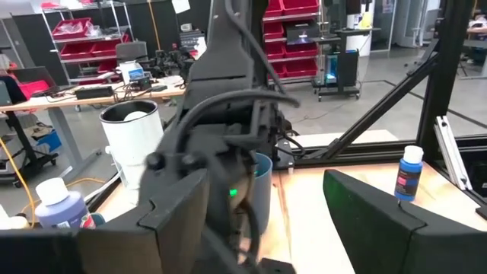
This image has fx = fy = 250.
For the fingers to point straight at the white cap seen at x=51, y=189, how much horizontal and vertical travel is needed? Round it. 24 cm left, then 10 cm down
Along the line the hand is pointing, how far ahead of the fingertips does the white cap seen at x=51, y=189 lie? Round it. 16 cm
